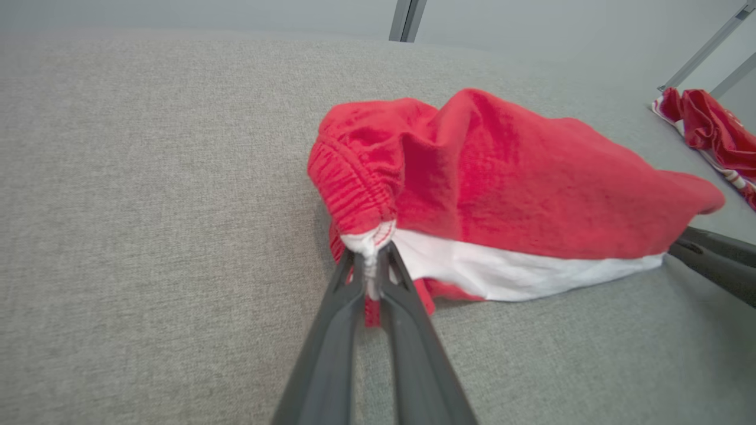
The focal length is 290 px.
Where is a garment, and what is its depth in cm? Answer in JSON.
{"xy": [523, 210], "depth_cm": 14.8}
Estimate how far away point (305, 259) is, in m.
0.152
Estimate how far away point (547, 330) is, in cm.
16.5
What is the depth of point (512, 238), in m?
0.153
